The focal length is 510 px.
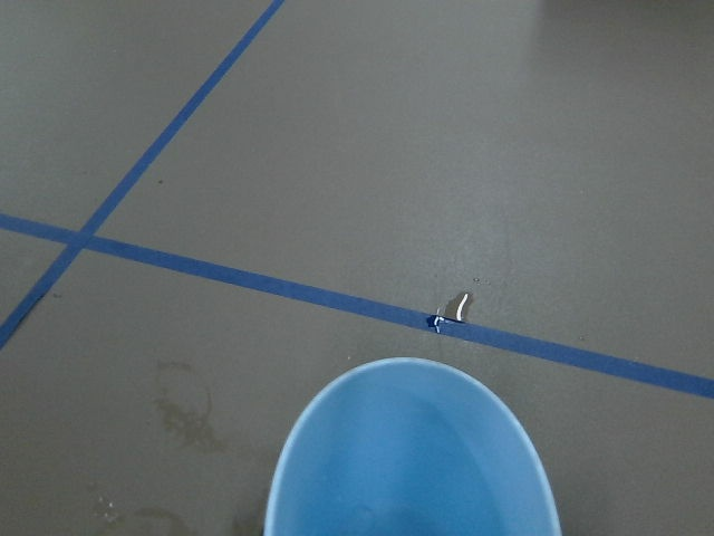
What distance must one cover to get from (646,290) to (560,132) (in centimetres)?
12.9

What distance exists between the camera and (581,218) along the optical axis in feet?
0.977

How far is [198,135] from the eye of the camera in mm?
353

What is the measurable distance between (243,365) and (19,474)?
4.07 inches

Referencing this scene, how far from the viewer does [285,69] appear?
0.398 m

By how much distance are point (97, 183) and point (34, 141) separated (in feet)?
0.239

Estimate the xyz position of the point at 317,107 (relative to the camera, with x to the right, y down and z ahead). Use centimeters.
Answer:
(-2.8, -11.3, 36.7)

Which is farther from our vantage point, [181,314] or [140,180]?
[140,180]

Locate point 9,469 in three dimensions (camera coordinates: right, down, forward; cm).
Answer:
(-15.0, 8.8, 22.1)

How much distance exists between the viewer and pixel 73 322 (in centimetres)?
26.6

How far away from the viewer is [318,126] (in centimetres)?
35.4

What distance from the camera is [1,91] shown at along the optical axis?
15.53 inches

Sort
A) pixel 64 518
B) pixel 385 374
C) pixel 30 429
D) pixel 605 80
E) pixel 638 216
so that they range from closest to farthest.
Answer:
pixel 385 374, pixel 64 518, pixel 30 429, pixel 638 216, pixel 605 80

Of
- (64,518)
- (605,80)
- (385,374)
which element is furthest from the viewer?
(605,80)

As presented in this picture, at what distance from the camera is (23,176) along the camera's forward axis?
0.333m

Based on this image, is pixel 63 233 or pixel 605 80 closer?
pixel 63 233

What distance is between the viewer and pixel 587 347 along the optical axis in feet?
0.814

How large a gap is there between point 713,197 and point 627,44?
0.168 meters

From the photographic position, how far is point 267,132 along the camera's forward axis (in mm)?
353

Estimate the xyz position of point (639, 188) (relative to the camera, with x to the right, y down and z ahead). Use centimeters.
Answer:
(17.1, -4.7, 31.0)

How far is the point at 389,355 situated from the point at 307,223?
0.097 metres

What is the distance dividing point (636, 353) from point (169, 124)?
32.2 centimetres

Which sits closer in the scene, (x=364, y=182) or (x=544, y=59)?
(x=364, y=182)
